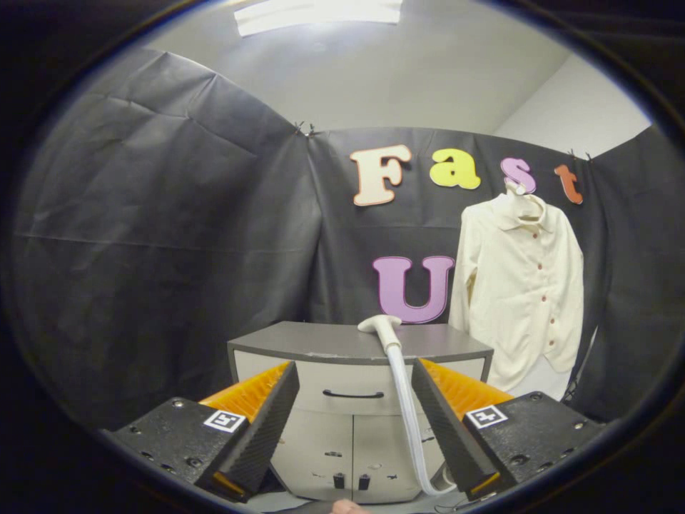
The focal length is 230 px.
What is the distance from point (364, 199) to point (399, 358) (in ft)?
2.448

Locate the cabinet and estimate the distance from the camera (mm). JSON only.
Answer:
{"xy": [326, 343], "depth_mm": 480}

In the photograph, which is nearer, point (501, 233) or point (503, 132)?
point (501, 233)

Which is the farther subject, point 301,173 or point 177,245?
point 301,173

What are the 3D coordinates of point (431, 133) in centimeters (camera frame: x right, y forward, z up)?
(42.4, 95.0, 71.5)

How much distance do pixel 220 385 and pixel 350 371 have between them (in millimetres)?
438

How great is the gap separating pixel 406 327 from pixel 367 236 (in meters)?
0.445

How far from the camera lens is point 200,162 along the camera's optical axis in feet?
1.633

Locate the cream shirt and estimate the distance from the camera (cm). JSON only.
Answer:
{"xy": [519, 293], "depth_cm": 46.2}

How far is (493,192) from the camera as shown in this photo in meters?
0.835

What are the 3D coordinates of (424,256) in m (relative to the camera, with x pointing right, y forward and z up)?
(0.311, 0.856, 0.003)

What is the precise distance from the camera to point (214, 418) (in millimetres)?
63

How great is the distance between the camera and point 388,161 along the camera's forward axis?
3.053ft

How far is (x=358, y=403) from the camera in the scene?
1.184 feet

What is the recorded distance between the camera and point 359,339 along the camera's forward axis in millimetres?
509

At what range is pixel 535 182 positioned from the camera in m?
0.802

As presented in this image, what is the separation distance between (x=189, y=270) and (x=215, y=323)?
0.174 metres

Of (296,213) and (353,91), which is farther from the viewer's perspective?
(353,91)

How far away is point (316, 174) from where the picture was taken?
979mm
